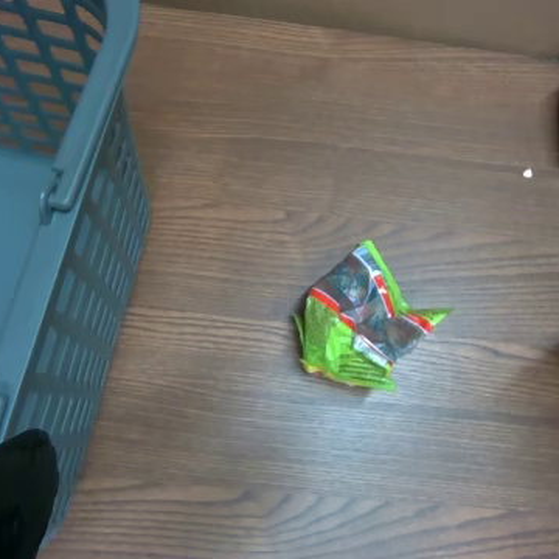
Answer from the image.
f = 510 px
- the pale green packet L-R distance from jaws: Right: 4.4 cm.
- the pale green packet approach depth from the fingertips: 34.2 cm.
